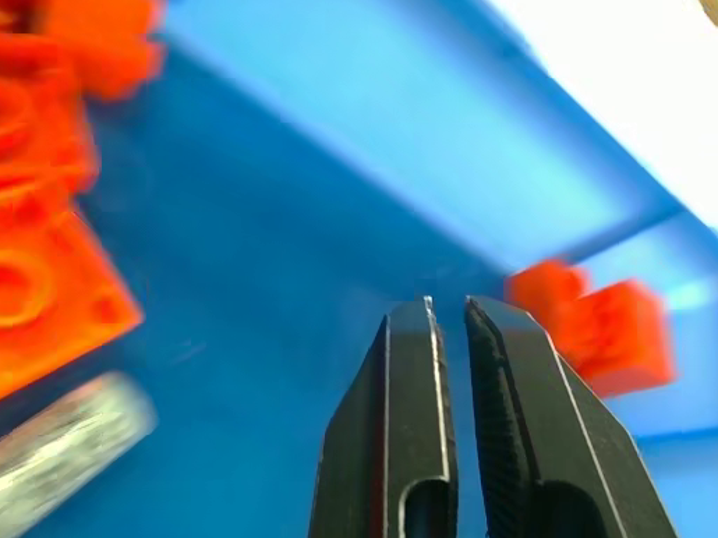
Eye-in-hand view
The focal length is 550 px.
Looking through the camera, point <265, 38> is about 15.6 cm away.
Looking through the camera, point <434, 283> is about 19.1 cm away.
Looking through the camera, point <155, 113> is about 15.0 cm away.
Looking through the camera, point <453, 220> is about 20.3 cm away.
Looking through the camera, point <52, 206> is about 11.4 cm away.
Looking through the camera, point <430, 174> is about 18.7 cm away.
